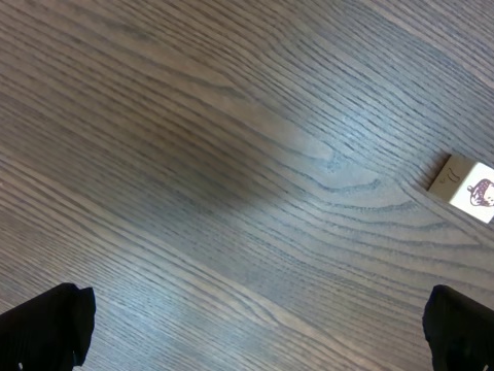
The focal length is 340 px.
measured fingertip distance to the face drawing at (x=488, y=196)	190 mm
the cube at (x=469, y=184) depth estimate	206 mm
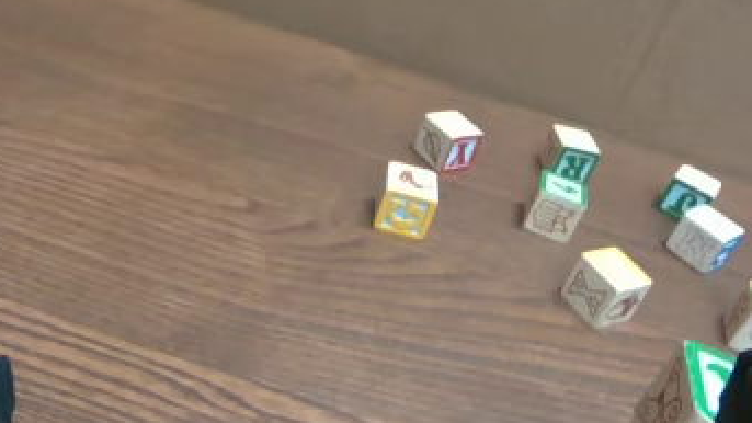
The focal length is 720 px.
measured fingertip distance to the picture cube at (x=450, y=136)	388 mm
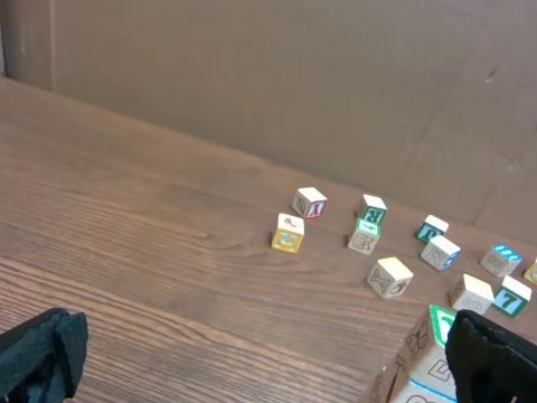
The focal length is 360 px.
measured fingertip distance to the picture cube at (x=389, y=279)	324 mm
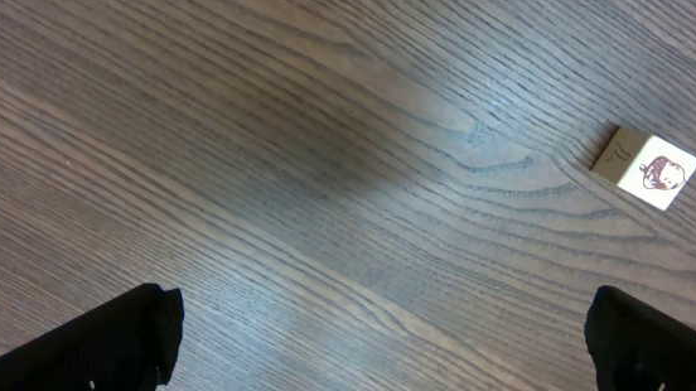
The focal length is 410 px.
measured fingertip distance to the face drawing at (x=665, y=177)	190 mm
